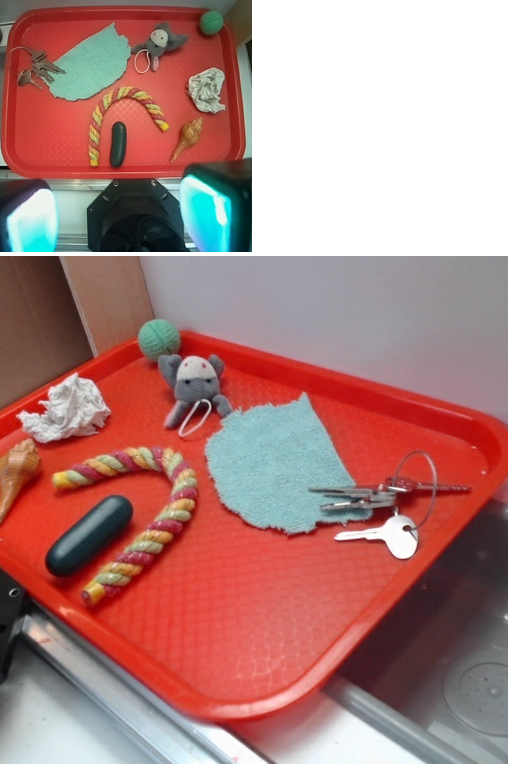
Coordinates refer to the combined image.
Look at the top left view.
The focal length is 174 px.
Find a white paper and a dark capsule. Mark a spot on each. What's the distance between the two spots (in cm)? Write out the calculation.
White paper: pixel (207, 88), depth ≈ 29.5 cm
Dark capsule: pixel (118, 142), depth ≈ 28.6 cm
Difference in the image plane ≈ 18.1 cm
Depth difference = 29.5 - 28.6 = 0.9 cm
Distance = √(difference in the image plane² + depth difference²) = √(18.1² + 0.9²) = 18.1 cm
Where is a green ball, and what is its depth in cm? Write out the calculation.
Position in the image: (211, 22)
Edges: (199, 22), (223, 22)
Size in the image = 223 - 199 = 24 px
True size ≈ 4.4 cm
Depth = focal length × true size / size in the image = 174 × 4.4 / 24 = 31.9 cm
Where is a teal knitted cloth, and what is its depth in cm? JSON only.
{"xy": [88, 63], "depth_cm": 31.1}
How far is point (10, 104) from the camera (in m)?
0.30
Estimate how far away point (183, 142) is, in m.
0.29
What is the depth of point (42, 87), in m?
0.31
